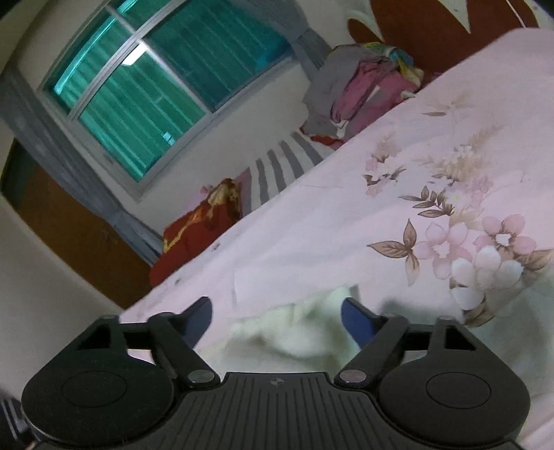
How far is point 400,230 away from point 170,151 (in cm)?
178.6

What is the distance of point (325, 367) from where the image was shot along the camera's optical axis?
0.563 feet

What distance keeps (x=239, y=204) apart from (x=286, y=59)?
3.382 feet

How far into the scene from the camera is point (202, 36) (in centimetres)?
127.4

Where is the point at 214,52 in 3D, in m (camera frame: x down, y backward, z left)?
(-1.254, -1.353, 0.427)

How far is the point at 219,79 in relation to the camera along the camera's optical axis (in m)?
1.46

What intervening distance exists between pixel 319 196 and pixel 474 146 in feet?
0.68

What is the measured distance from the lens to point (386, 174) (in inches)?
10.77

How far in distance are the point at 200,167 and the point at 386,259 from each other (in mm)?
1708

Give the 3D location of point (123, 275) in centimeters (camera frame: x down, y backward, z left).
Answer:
(32.8, -205.2, 142.4)

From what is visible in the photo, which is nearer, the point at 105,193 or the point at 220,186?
the point at 220,186

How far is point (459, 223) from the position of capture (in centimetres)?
17.4

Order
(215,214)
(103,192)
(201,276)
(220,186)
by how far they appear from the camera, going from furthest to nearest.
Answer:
(103,192), (220,186), (215,214), (201,276)

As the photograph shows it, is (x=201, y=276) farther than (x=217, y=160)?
No

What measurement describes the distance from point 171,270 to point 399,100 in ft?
4.08

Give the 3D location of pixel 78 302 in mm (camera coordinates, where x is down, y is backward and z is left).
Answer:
(624, -1943, 1990)

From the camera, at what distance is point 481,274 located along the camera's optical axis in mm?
138

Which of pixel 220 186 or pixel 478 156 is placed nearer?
pixel 478 156

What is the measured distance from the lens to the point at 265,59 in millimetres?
1422

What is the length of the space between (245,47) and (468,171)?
1.74m

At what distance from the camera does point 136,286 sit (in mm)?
2133

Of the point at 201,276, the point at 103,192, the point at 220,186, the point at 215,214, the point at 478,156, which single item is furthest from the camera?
the point at 103,192

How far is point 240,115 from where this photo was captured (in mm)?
1552
